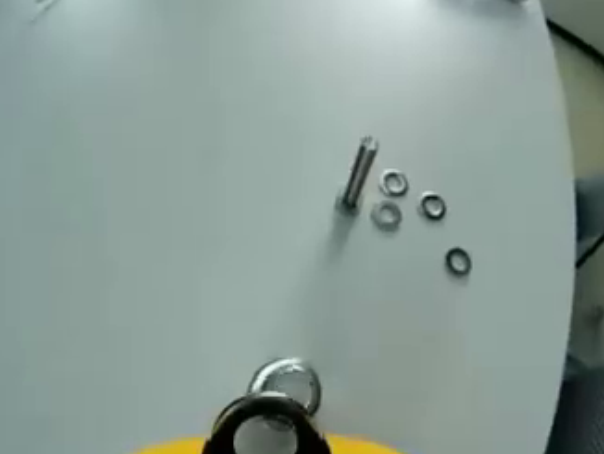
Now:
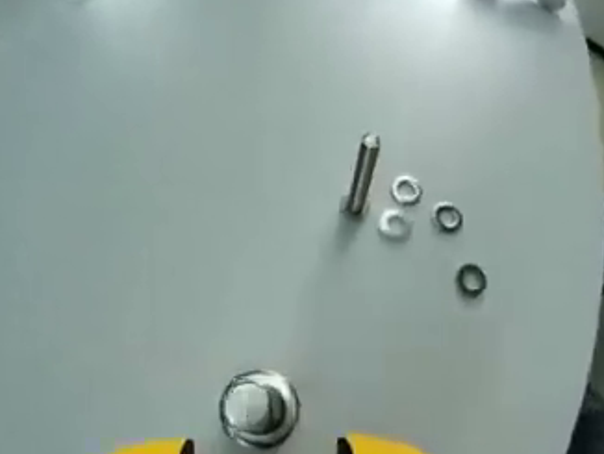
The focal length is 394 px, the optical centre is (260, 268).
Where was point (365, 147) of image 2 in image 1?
[364, 149]
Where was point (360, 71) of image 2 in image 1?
[339, 69]
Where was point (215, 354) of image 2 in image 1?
[228, 348]
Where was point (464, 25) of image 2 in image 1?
[434, 20]
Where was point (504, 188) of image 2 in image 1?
[481, 176]
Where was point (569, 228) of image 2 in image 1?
[542, 210]
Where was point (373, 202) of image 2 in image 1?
[366, 196]
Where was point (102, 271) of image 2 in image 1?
[107, 275]
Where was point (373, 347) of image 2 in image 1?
[374, 329]
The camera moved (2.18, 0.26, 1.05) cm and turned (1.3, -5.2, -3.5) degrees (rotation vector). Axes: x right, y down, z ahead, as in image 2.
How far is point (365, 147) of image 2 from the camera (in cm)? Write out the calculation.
Match in image 1: (364, 149)
Lens distortion: too large to triangulate
Estimated depth: about 16.3 cm
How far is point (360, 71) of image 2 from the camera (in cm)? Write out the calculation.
Match in image 1: (339, 69)
Lens distortion: too large to triangulate
Estimated depth: about 26.1 cm
